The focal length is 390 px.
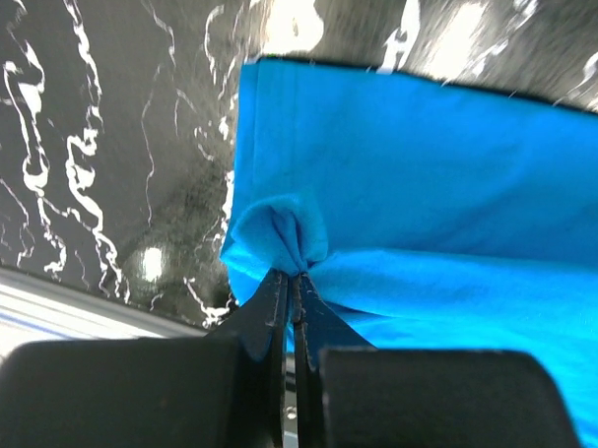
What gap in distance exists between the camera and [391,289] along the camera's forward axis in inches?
8.70

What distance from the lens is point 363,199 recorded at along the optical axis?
0.227 meters

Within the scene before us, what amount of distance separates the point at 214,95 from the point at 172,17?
0.045m

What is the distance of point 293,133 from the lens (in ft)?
0.718

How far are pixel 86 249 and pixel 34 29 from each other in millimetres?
183

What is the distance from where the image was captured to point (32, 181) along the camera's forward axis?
0.301 metres

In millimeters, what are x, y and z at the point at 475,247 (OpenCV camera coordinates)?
(105, 14, 227)

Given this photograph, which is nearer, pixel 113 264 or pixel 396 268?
pixel 396 268

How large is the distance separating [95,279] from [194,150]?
195 mm

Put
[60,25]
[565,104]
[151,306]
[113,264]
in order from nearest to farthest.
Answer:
[565,104] < [60,25] < [113,264] < [151,306]

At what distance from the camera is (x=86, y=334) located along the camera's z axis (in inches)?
16.89

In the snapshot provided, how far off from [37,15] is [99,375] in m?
0.266

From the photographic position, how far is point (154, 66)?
0.225m

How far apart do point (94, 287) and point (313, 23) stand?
1.047 ft

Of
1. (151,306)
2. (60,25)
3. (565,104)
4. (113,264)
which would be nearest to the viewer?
(565,104)

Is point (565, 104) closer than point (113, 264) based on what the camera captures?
Yes

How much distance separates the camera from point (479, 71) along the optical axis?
19.4 centimetres

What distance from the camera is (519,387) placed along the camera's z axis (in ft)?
0.102

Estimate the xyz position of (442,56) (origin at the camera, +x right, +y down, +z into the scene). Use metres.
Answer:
(0.073, -0.085, 0.193)

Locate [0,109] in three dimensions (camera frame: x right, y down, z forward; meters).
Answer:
(-0.208, -0.080, 0.264)

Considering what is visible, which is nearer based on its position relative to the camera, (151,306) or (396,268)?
(396,268)

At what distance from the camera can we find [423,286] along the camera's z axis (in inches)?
8.70

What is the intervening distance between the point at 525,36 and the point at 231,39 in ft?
0.483
